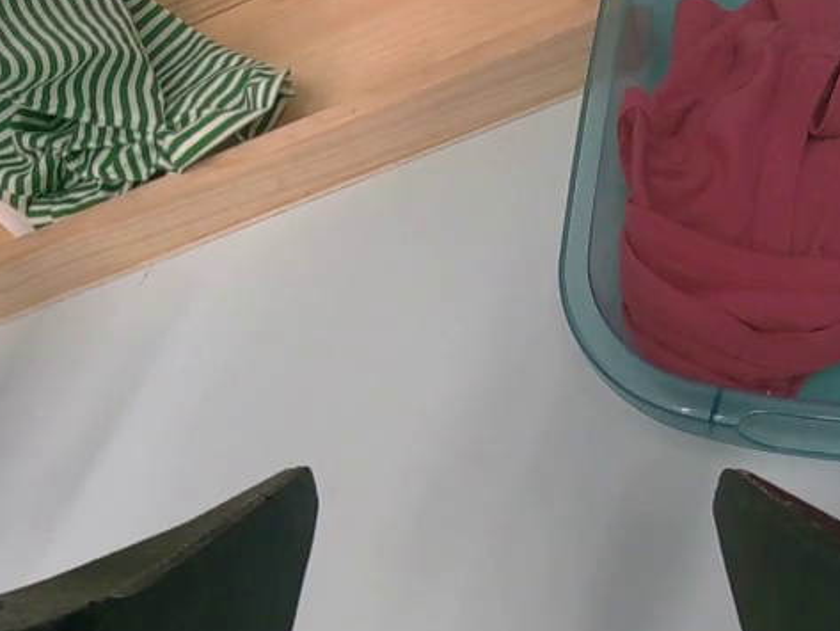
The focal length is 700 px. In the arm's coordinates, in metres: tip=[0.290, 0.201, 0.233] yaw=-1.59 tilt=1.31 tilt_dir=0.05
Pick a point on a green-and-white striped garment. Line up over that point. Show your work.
Green-and-white striped garment: at (82, 91)
Going straight down, the gripper lands at: (636, 608)
Error right in the image ≈ -0.288 m
Error up in the image ≈ 0.289 m
Image right, in the arm's axes = (cos(yaw), sin(yaw)) = (cos(-1.59), sin(-1.59)) = (-0.019, -1.000)
Image up, in the arm's axes = (-sin(yaw), cos(yaw)) = (1.000, -0.019)
Move = error right * image right + error up * image up = -0.288 * (-0.019, -1.000) + 0.289 * (1.000, -0.019) = (0.294, 0.283) m
New position = tip + move = (0.290, 0.201) + (0.294, 0.283) = (0.584, 0.484) m
Length of the move = sqrt(0.294^2 + 0.283^2) = 0.408 m
Lined up to begin with (within 0.02 m)? 0.408 >= 0.02, so no
